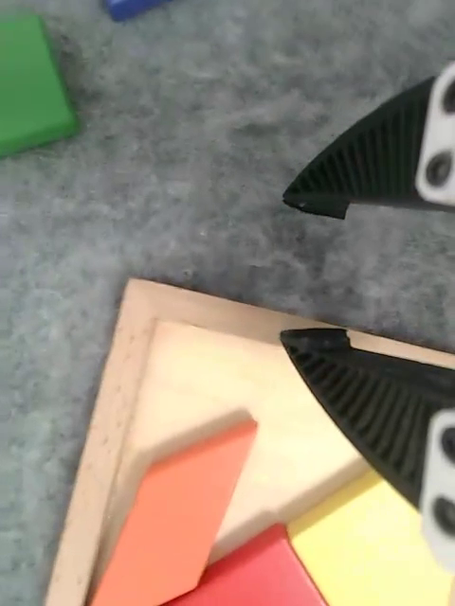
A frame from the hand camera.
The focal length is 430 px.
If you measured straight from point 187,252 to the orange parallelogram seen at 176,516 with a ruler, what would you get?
about 0.077 m
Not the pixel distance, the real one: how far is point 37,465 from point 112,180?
about 0.090 m
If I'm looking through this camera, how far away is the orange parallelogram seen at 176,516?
about 0.122 m
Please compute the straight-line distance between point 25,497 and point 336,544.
about 0.093 m
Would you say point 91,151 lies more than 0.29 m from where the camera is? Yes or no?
no
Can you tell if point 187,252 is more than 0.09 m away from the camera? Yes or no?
yes
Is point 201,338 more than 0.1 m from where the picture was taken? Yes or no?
yes
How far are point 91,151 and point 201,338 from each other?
about 0.068 m
